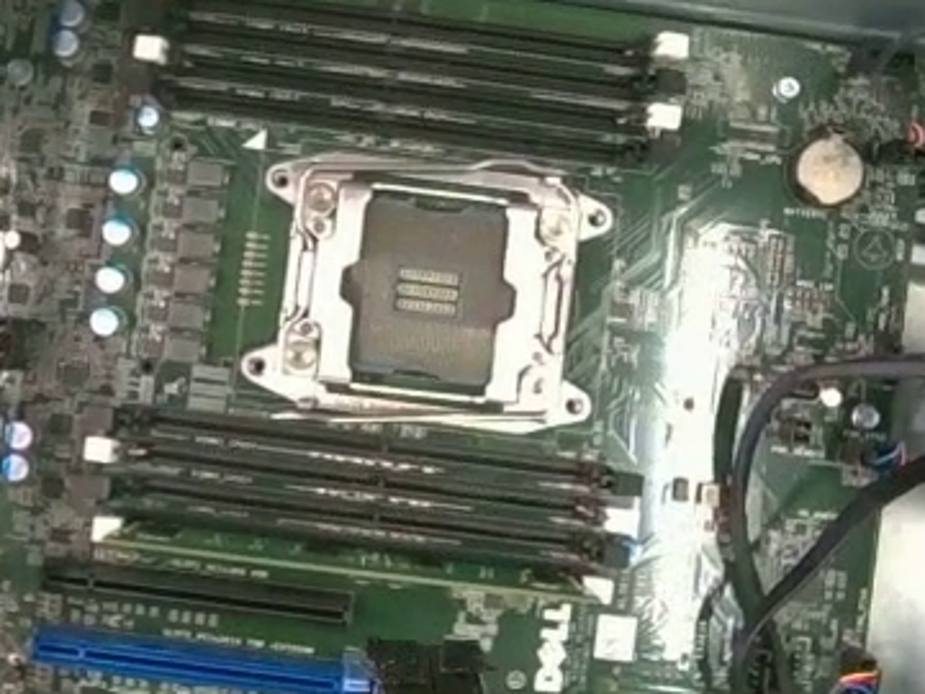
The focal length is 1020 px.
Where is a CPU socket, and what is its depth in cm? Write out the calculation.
Position in the image: (427, 278)
Opposite edges: (285, 279), (570, 303)
Size in the image = sqrt((570 - 285)**2 + (303 - 279)**2) = 286 px
Real size ~ 8.4 cm
Distance from the camera = focal length * real size / size in the image = 1020 * 8.4 / 286 = 30.0 cm
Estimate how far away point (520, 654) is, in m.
0.300
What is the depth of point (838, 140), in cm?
30.0
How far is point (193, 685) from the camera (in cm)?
29.6
